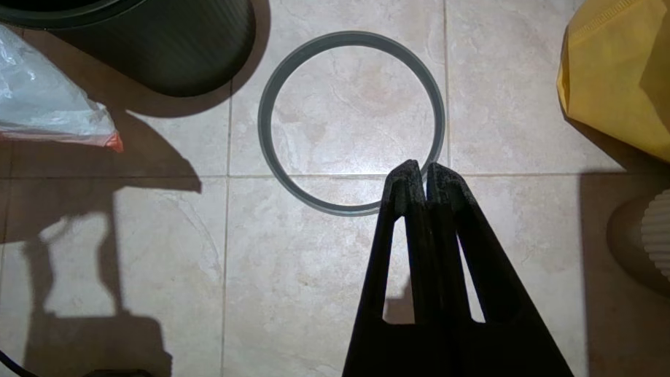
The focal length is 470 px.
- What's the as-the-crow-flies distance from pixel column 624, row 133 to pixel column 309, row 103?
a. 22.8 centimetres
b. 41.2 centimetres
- b. 41.2 centimetres
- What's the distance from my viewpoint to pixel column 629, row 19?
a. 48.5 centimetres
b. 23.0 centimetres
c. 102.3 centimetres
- a. 48.5 centimetres
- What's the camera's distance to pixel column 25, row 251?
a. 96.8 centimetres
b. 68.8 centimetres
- b. 68.8 centimetres
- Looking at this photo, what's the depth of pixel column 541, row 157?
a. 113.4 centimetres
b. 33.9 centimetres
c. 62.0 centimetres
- c. 62.0 centimetres
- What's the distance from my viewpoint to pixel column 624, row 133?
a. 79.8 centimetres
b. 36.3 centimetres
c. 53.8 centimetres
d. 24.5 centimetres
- c. 53.8 centimetres
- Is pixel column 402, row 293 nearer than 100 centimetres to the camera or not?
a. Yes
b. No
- a. Yes
